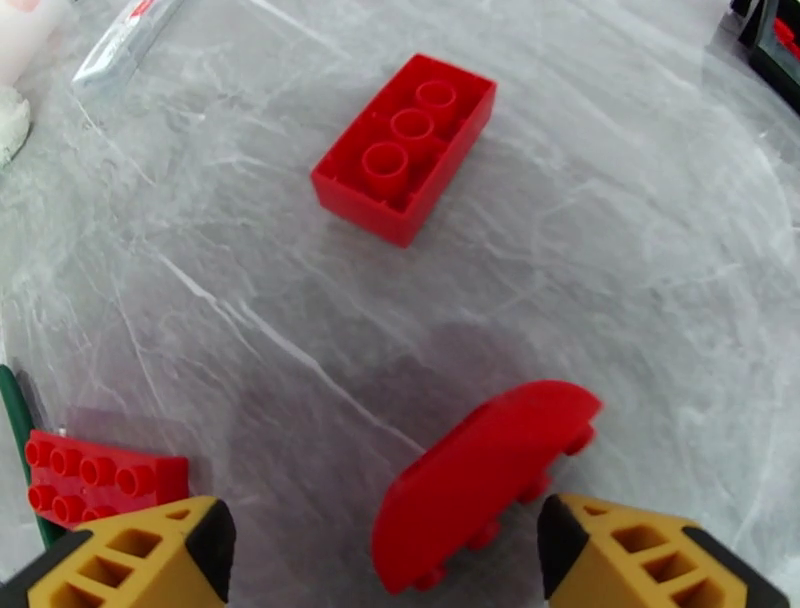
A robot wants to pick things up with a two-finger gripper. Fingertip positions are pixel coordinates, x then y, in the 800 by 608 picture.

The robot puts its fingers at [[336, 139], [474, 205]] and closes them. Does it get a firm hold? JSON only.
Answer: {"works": true}

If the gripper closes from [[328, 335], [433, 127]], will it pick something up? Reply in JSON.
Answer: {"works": false, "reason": "finger_hits_object"}

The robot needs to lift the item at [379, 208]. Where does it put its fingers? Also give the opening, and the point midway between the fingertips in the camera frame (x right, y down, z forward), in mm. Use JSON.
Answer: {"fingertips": [[349, 106], [508, 178]], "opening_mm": 64, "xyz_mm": [12, -60, 135]}

